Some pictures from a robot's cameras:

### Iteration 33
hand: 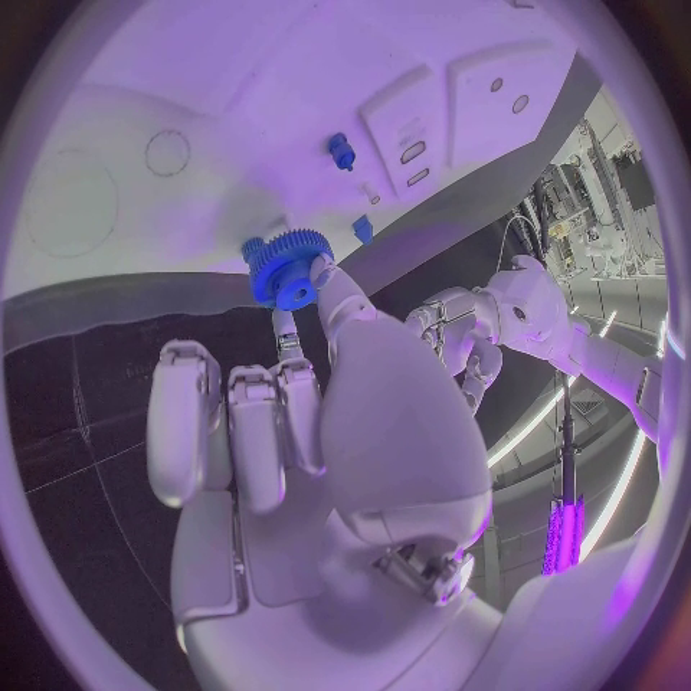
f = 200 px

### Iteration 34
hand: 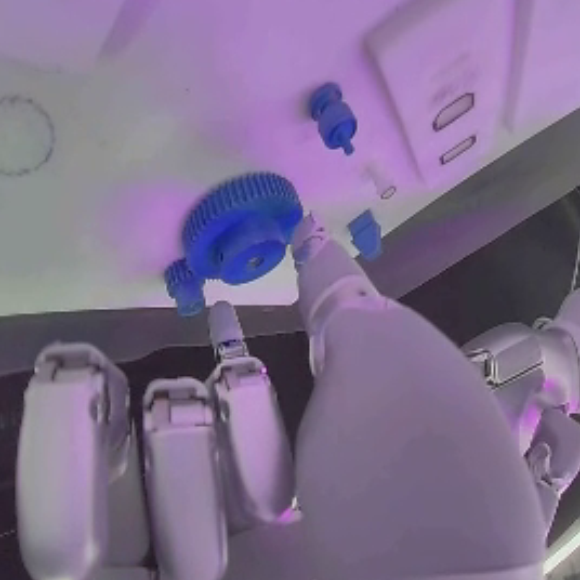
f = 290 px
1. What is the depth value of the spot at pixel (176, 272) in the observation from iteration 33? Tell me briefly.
It's about 126 mm away.
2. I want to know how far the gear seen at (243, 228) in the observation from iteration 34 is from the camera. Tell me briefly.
125 mm from the camera.
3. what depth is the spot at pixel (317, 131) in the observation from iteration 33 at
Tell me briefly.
About 91 mm from the camera.
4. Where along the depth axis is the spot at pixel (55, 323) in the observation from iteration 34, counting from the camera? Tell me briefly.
It's about 131 mm away.
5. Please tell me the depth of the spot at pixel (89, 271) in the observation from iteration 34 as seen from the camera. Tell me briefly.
118 mm, roughly.
